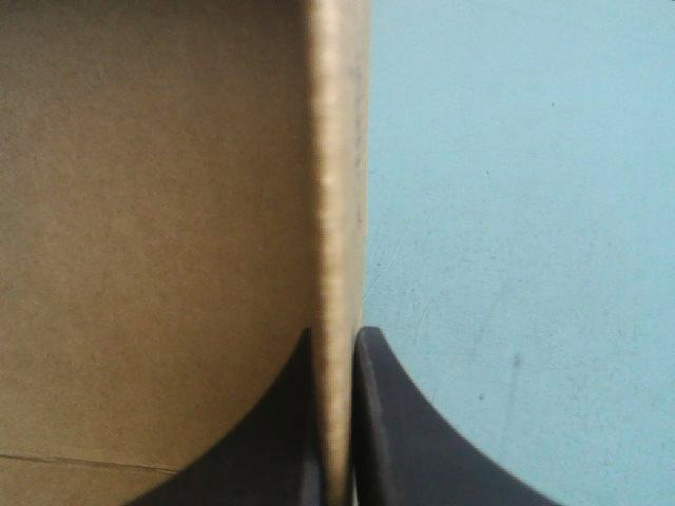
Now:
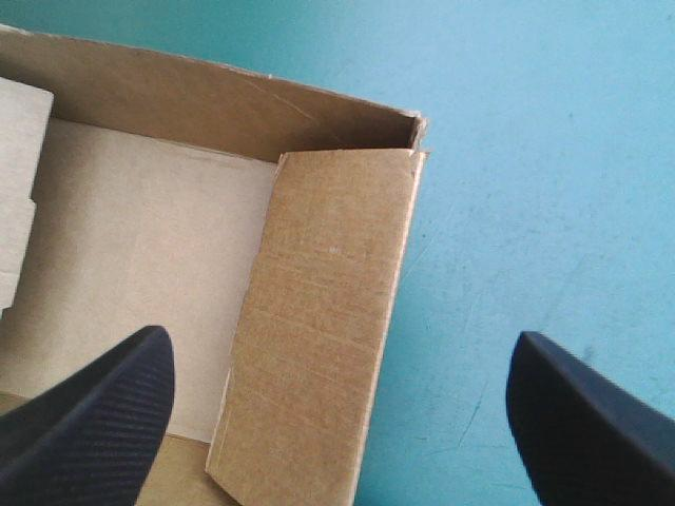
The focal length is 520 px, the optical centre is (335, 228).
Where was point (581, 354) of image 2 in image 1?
[512, 360]
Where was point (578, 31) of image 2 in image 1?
[490, 108]
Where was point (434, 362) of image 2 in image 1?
hidden
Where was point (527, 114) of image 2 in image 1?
[456, 169]
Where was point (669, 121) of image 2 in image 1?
[562, 175]
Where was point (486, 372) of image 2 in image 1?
[435, 378]
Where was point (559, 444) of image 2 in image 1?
on the gripper
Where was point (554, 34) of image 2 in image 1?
[472, 110]
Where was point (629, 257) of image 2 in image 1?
[542, 280]
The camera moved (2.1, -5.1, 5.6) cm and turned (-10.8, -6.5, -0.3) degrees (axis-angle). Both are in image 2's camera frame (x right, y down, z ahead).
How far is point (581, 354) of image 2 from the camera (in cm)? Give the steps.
Same point in image 1: (512, 360)
Lens distortion: small
Corrected for the turn = (512, 360) rotated by (10.8, 6.5, 0.3) degrees = (574, 264)
Parallax in y = 264 - 354 = -90 px
Pixels from centre = 264 - 228 = 36 px
Depth = (focal length × move down - pixels from centre × move ahead) / parallax = (520 × (-5.1) - 36 × 5.6) / (-90) = (-2652 - 201.6) / (-90) = -2853.6 / (-90) = 31.7 cm
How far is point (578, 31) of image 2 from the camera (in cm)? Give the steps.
Same point in image 1: (490, 108)
Lens distortion: small
Corrected for the turn = (490, 108) rotated by (10.8, 6.5, 0.3) degrees = (571, -8)
Parallax in y = -8 - 31 = -39 px
Pixels from centre = -8 - 228 = -236 px
Depth = (focal length × move down - pixels from centre × move ahead) / parallax = (520 × (-5.1) - (-236) × 5.6) / (-39) = (-2652 - (-1321.6)) / (-39) = -1330.4 / (-39) = 34.1 cm
